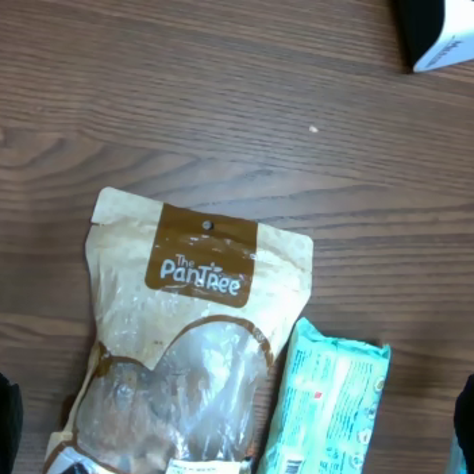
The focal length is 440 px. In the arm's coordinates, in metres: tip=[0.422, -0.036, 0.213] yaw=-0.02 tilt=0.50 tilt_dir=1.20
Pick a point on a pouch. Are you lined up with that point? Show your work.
Pouch: at (182, 363)
Spot straight below the gripper: (168, 299)
Error right in the picture ≈ 0.010 m
Error up in the picture ≈ -0.041 m
Picture right, in the arm's axes = (cos(yaw), sin(yaw)) = (cos(-0.02), sin(-0.02)) = (1.000, -0.020)
Picture up, in the arm's axes = (-sin(yaw), cos(yaw)) = (0.020, 1.000)
Move = error right × picture right + error up × picture up = 0.010 × (1.000, -0.020) + (-0.041) × (0.020, 1.000) = (0.009, -0.041) m
New position = tip + move = (0.422, -0.036) + (0.009, -0.041) = (0.431, -0.077) m
Length of the move = √(0.009² + (-0.041)²) = 0.042 m
Lined up (within 0.02 m)? 0.042 ≥ 0.02, so no
